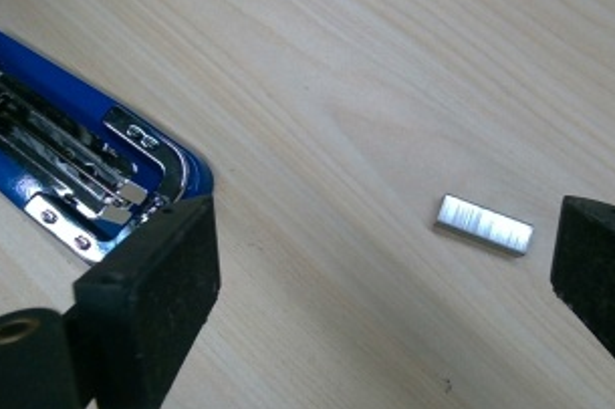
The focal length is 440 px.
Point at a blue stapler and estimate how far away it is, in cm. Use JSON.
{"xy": [83, 164], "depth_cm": 16.7}
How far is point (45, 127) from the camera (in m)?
0.168
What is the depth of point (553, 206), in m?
0.178
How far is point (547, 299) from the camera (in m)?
0.169
